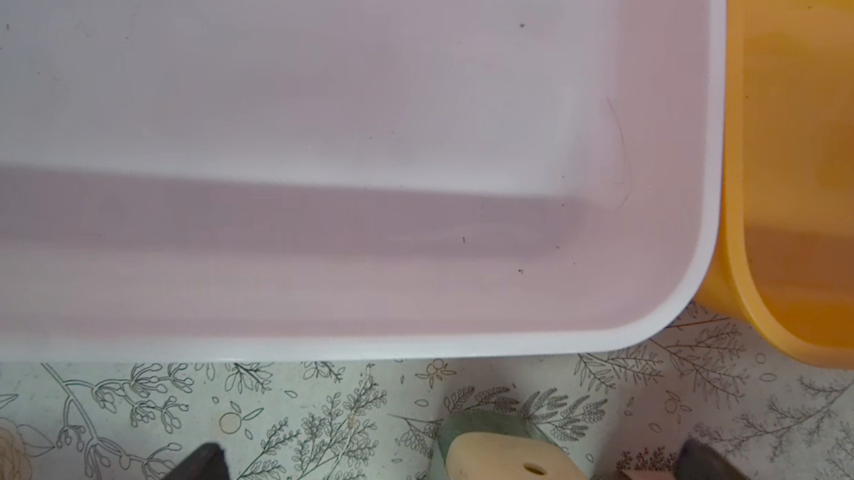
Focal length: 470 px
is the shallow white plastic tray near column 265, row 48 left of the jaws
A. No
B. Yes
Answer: B
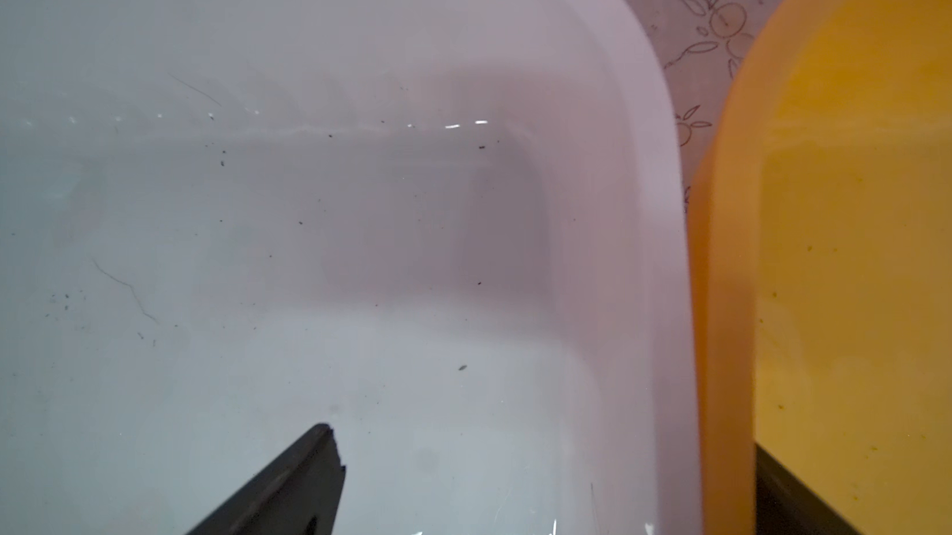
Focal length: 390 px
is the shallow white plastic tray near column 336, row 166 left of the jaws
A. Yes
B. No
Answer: A
